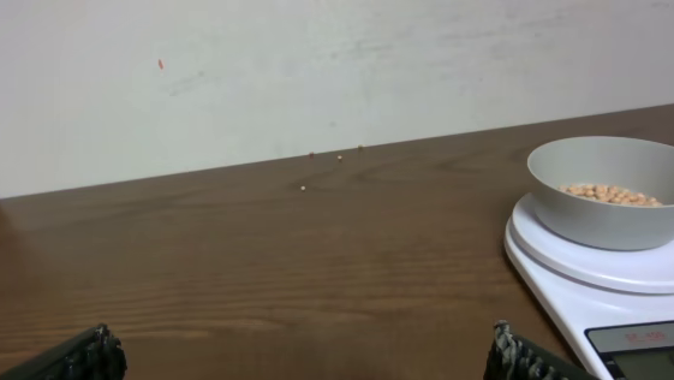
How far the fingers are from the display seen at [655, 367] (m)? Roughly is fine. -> ~0.25 m
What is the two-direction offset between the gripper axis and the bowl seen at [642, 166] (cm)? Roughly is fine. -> right: 28 cm, down: 3 cm
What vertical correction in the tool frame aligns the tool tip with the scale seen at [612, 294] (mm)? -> down: 94 mm
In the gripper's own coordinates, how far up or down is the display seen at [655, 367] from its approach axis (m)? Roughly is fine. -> down: 0.11 m
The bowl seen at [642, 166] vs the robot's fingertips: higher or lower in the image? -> higher
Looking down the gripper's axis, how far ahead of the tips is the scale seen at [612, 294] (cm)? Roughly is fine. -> ~15 cm
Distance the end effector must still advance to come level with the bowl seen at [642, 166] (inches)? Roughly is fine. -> ~9 in
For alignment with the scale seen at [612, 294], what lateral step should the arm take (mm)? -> right: 212 mm
